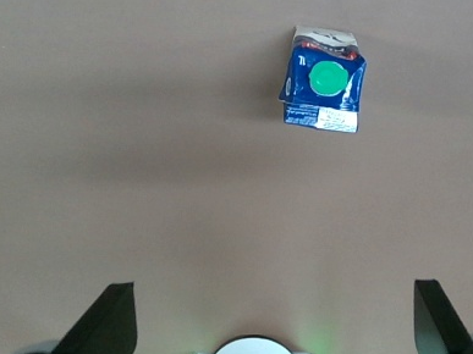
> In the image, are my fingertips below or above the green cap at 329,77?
below
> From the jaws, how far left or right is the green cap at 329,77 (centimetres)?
3.5 to the right
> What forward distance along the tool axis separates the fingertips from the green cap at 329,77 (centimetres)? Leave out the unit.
28.0
